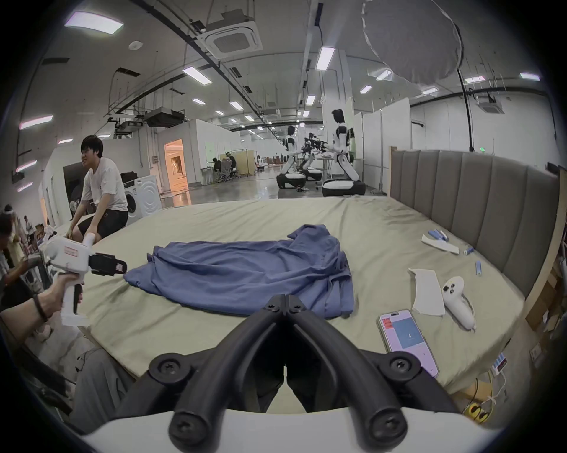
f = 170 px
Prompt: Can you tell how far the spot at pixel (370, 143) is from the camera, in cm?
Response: 327.9 centimetres

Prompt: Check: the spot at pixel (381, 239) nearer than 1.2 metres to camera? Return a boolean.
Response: true

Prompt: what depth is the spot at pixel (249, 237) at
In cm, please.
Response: 60.5 centimetres

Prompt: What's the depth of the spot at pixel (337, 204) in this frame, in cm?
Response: 94.6 centimetres

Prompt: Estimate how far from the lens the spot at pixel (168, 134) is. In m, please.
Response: 5.715 metres

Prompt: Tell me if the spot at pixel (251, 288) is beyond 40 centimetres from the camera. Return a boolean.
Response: false

